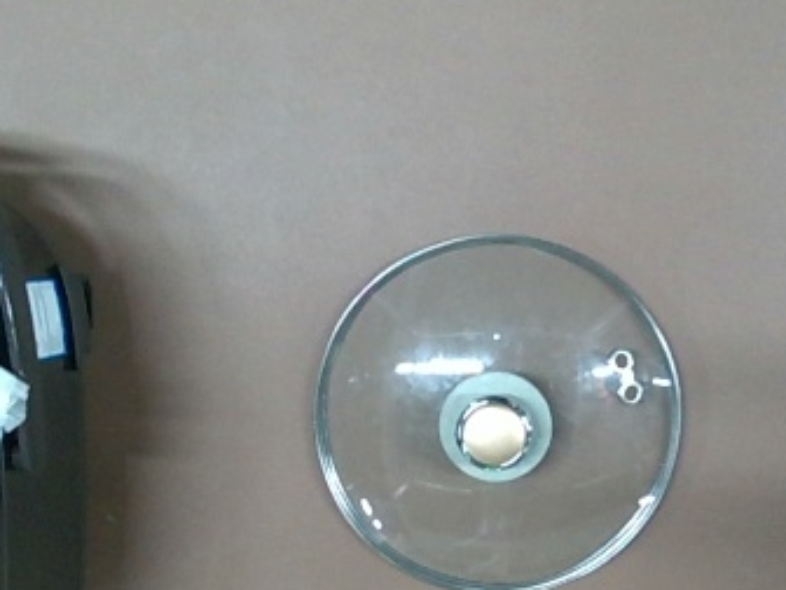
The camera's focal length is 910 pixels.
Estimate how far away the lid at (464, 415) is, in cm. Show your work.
Actual size ≈ 24.0 cm
Opposite edges: (316, 415), (679, 415)
Apparent size = 679 - 316 = 363 px
Distance = focal length · actual size / apparent size = 910 · 24.0 / 363 = 60.2 cm
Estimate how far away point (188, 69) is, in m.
0.585
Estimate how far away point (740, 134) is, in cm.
56.9
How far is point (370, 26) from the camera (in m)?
0.574
